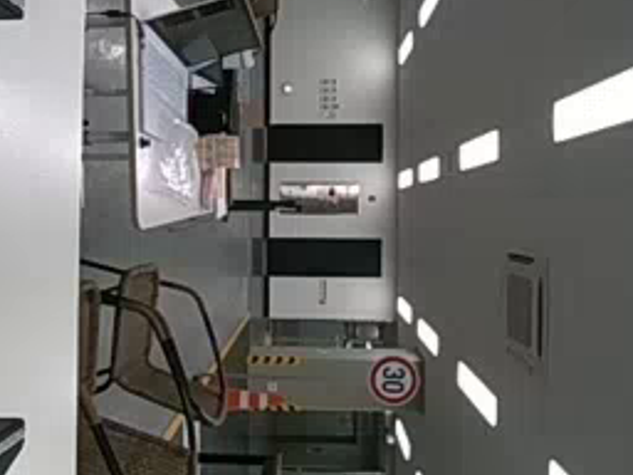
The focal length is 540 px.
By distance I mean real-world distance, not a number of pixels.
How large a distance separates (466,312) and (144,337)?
14.757 ft

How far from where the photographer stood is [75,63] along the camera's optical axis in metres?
0.596

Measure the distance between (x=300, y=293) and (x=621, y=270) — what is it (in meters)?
7.364

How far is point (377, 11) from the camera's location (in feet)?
30.288

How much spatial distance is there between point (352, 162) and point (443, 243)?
10.599 feet

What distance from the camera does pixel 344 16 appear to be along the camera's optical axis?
925.0cm

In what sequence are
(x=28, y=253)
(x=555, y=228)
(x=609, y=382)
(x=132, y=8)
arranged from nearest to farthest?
(x=28, y=253)
(x=132, y=8)
(x=609, y=382)
(x=555, y=228)

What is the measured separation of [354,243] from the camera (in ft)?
32.344

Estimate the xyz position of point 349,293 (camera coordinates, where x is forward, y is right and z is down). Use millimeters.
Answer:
(9997, 594, 1015)

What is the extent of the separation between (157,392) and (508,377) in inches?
139.82

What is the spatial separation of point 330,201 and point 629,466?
7.185 metres

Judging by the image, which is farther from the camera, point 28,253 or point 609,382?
point 609,382

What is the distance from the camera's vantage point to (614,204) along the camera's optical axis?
301.7cm

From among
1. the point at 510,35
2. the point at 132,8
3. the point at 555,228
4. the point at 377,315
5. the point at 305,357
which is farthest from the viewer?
the point at 377,315

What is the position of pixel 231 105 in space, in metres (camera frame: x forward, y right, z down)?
(1.632, -0.265, -0.410)

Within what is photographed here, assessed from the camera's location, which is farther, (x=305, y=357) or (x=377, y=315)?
(x=377, y=315)

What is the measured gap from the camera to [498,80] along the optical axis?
16.112 feet

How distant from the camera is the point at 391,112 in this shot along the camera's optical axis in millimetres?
9498

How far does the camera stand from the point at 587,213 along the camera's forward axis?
3304 mm

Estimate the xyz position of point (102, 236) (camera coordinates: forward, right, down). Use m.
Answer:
(2.874, -1.172, -0.007)

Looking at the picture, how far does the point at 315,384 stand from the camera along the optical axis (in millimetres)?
8106

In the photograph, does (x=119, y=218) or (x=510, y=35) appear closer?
(x=119, y=218)

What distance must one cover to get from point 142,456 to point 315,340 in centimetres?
873.9
